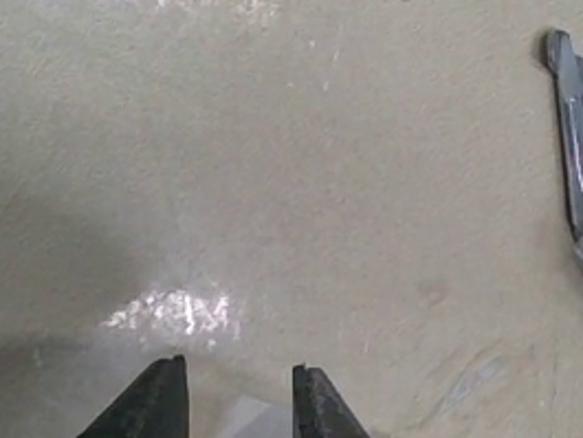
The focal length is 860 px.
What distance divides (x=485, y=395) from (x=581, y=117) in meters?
0.08

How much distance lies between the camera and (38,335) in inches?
6.47

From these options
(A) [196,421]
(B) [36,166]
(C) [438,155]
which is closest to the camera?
(B) [36,166]

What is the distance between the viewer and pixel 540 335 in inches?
9.47

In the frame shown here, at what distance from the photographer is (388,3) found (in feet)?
0.64

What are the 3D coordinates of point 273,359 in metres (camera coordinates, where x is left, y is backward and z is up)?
(0.004, -0.194, -0.032)

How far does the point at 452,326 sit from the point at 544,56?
0.242 ft

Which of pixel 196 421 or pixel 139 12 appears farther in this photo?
pixel 196 421

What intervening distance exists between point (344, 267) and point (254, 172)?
3.4cm

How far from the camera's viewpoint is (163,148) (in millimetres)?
172

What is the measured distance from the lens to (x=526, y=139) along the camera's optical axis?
0.22m

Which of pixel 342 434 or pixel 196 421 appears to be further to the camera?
pixel 196 421

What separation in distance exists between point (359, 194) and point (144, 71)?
0.195 feet

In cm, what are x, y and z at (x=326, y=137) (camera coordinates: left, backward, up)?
(-0.8, -19.2, 1.8)

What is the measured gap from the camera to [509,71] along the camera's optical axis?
0.22m

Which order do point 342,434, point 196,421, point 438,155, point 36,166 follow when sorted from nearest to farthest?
point 342,434 → point 36,166 → point 196,421 → point 438,155

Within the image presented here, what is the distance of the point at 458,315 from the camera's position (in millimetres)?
222

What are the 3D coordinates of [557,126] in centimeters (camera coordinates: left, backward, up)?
(-7.1, -23.0, 2.5)

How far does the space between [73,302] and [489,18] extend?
0.394 ft

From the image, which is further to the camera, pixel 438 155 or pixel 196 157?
pixel 438 155

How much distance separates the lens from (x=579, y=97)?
0.23 meters

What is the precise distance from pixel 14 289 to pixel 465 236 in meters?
0.11

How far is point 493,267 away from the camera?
226mm
